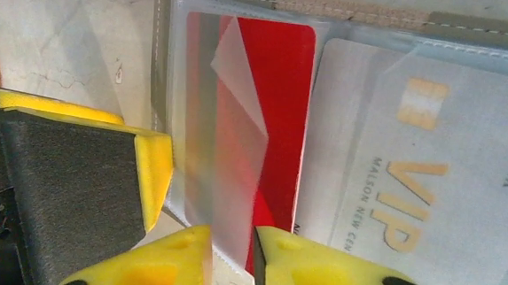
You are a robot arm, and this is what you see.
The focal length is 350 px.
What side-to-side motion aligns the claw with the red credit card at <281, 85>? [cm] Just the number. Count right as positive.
1.4
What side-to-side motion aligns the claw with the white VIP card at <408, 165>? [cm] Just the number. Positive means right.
4.4
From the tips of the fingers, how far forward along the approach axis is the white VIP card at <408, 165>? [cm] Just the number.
0.5
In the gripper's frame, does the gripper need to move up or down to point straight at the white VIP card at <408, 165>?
up
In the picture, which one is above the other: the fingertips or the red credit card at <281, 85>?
the red credit card at <281, 85>
